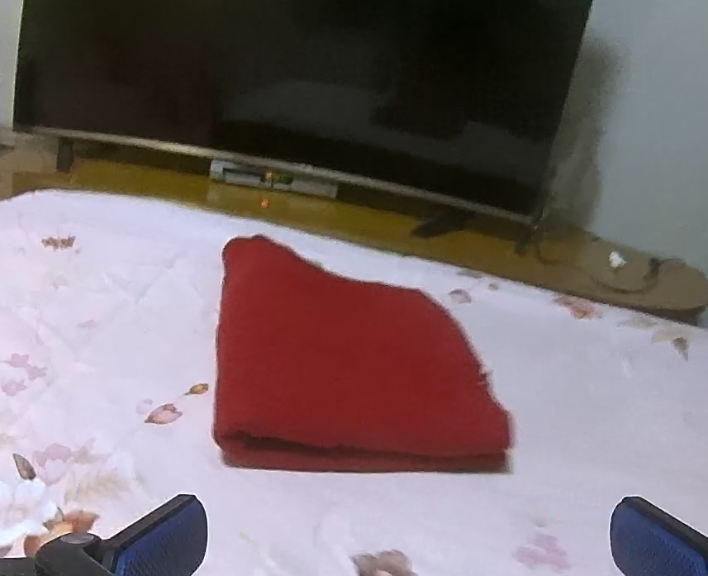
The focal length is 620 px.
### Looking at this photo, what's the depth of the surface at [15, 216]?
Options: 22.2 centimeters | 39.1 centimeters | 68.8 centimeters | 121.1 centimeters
68.8 centimeters

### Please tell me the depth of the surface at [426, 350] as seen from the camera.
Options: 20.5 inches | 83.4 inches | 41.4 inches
20.5 inches

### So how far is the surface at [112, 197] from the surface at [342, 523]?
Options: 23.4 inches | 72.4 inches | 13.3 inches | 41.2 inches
23.4 inches

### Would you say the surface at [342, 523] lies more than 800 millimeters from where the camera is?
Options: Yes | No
No

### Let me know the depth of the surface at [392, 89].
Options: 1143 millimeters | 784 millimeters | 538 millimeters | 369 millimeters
1143 millimeters

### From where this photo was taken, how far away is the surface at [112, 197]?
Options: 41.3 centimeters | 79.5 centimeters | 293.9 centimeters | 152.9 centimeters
79.5 centimeters

